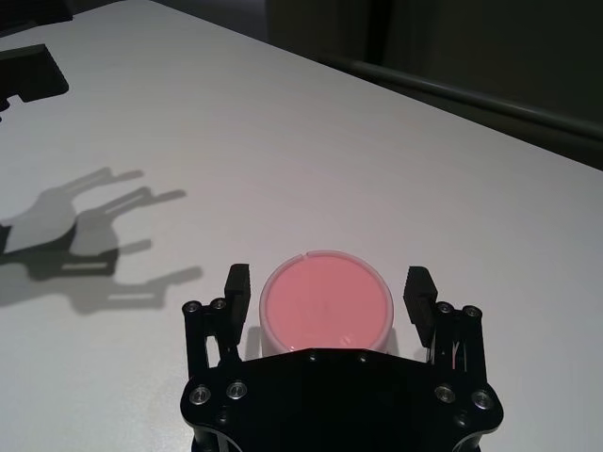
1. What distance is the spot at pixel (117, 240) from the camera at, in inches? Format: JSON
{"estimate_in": 10.8}
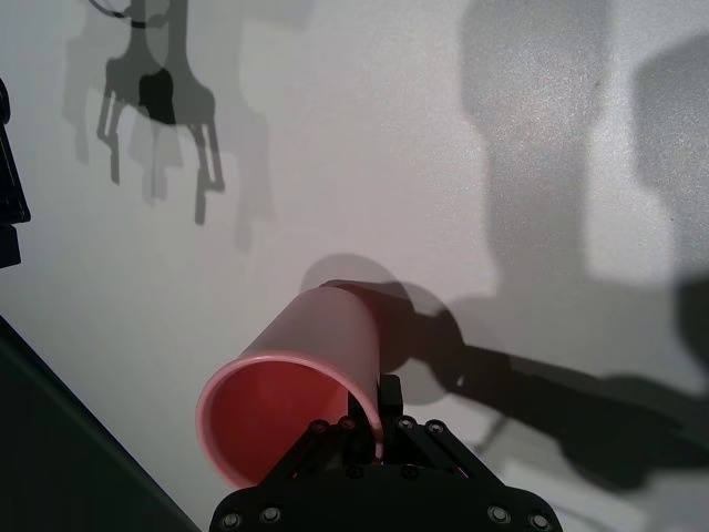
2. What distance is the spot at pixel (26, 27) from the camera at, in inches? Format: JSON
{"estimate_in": 11.8}
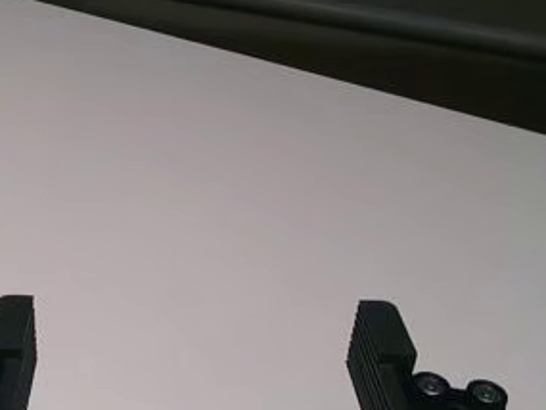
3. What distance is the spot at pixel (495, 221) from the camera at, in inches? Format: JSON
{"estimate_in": 13.5}
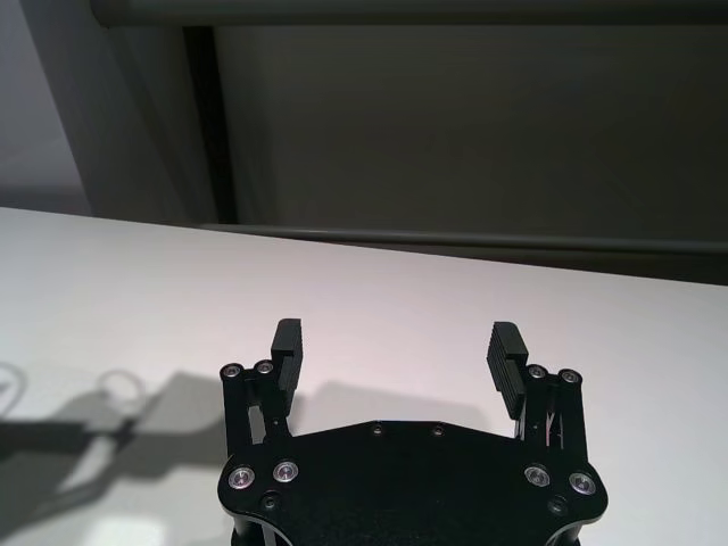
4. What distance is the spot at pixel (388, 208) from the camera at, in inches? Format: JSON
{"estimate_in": 37.3}
